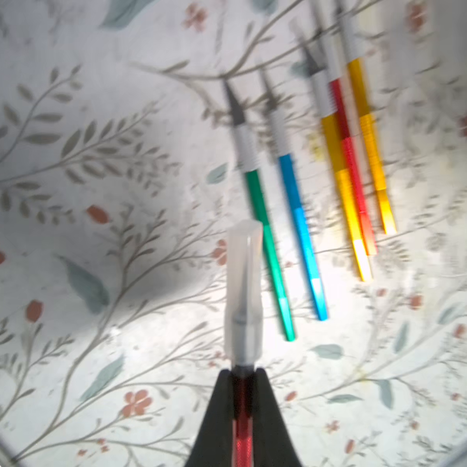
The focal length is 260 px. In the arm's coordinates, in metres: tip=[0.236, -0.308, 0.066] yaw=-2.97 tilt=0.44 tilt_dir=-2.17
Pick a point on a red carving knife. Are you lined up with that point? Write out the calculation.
Red carving knife: at (241, 424)
Where the gripper would land: (213, 322)
Gap right in the image ≈ -0.005 m, ignoring height (the point only appears right of the landing spot because of the viewpoint)
Gap up in the image ≈ 0.000 m
Image right, in the arm's axes = (cos(yaw), sin(yaw)) = (cos(-2.97), sin(-2.97)) = (-0.985, -0.171)
Image up, in the arm's axes = (-sin(yaw), cos(yaw)) = (0.171, -0.985)
Move = gap right * image right + gap up * image up = -0.005 * (-0.985, -0.171) + 0.000 * (0.171, -0.985) = (0.005, 0.001) m
New position = tip + move = (0.236, -0.308) + (0.005, 0.001) = (0.241, -0.307) m
Length of the move = sqrt(0.005^2 + 0.001^2) = 0.005 m
Lined up (within 0.02 m)? 0.005 < 0.02, so yes
